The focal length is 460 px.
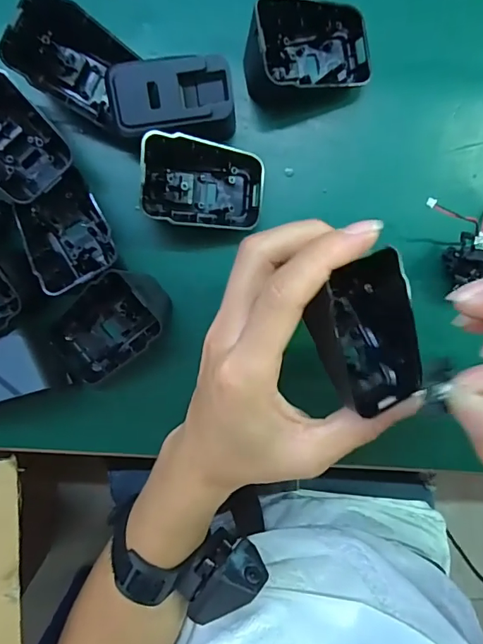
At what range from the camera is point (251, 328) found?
0.624 ft

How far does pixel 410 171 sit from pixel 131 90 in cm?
17.1

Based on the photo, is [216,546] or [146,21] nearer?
[146,21]

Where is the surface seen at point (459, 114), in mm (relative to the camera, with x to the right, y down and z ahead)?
(136, -129, 284)

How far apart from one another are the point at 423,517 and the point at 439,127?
0.34m

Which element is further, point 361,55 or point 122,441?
point 122,441

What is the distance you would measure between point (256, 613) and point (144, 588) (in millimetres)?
97

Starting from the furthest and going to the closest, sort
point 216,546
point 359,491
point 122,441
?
point 359,491
point 122,441
point 216,546

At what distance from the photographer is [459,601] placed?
0.37 meters

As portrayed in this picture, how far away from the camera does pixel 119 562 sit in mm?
281

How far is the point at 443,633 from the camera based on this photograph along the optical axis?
31.7 cm

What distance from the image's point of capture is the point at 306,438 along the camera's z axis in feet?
0.69

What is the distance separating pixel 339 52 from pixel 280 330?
0.613 feet

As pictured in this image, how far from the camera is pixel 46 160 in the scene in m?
0.26

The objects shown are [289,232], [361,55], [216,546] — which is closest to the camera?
[289,232]

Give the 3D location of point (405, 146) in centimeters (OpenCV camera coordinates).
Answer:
(10.2, -10.9, 28.4)

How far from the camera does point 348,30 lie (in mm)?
265

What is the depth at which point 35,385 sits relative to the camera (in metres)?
0.24

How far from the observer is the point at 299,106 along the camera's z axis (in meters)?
0.27

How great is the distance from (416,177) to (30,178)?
0.748 feet

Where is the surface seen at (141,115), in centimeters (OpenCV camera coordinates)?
(-5.1, -10.6, 23.9)

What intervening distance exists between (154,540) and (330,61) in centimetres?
29.8

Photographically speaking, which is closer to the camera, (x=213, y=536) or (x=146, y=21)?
(x=146, y=21)
